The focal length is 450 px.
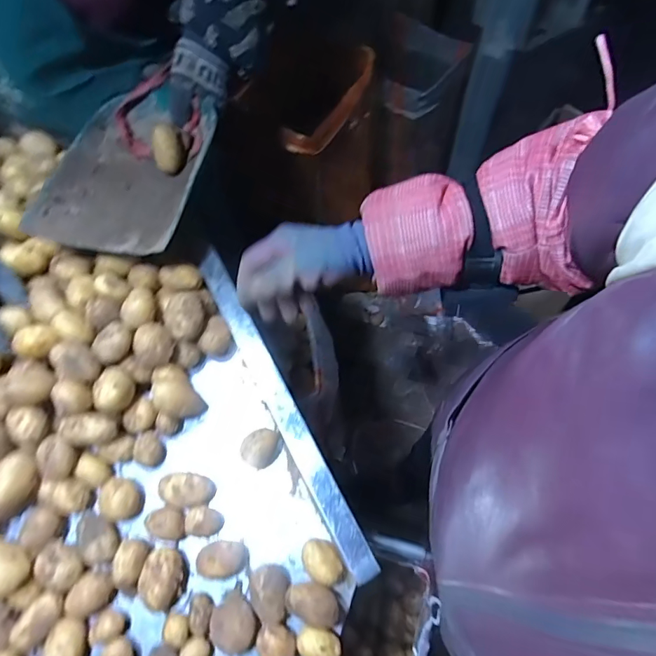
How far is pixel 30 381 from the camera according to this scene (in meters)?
0.452

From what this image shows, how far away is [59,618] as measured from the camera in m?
0.426

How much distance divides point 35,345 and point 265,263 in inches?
10.90

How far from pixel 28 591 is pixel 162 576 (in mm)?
135

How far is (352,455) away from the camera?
1166 mm

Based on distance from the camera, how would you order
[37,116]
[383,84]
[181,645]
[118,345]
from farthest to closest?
[383,84] → [37,116] → [118,345] → [181,645]

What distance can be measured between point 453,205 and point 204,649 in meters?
0.461

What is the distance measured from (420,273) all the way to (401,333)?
887mm

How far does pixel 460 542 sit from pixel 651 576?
155mm

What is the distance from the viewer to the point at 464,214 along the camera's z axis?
0.379 m

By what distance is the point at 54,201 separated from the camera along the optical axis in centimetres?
51.3

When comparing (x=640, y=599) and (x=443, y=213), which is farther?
(x=443, y=213)

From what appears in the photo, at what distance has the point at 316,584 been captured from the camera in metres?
0.419

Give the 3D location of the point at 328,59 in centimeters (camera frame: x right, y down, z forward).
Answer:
(0.1, -49.1, 82.3)

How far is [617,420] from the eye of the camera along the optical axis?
0.176 metres

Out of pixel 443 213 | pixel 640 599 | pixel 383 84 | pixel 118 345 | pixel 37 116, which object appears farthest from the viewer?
pixel 383 84

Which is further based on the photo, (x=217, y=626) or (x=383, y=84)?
(x=383, y=84)

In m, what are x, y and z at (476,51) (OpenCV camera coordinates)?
(0.329, -0.611, 0.996)

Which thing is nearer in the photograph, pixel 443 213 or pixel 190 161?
pixel 443 213

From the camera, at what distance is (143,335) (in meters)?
0.485

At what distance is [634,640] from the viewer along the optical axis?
16.5cm

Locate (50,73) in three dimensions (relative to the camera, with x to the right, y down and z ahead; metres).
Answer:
(-0.320, -0.292, 0.518)
